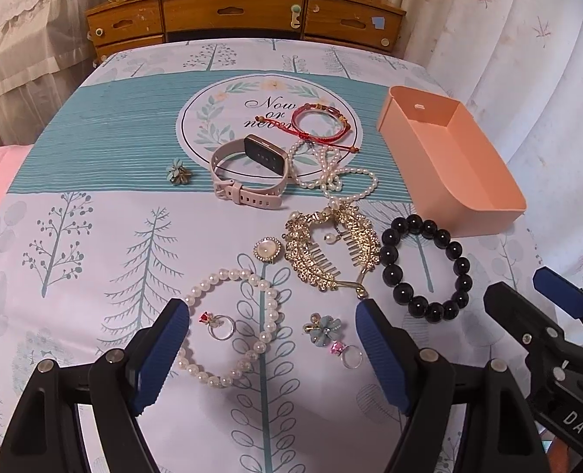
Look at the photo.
Operator: the surface at (x=353, y=70) further than 200 mm from cam
Yes or no?
Robot: Yes
Operator: distance from camera to the surface at (x=378, y=357)? Reply in plain English.
Robot: The range from the camera to the surface at (x=378, y=357) is 89 mm.
Operator: How far away from the viewer does the surface at (x=309, y=343) sit? Reply in plain English.
Robot: The camera depth at the surface at (x=309, y=343) is 162 mm.
Operator: Find the depth of the surface at (x=475, y=154). Reply in plain English.
Robot: Seen from the camera, the surface at (x=475, y=154) lies at a depth of 266 mm.
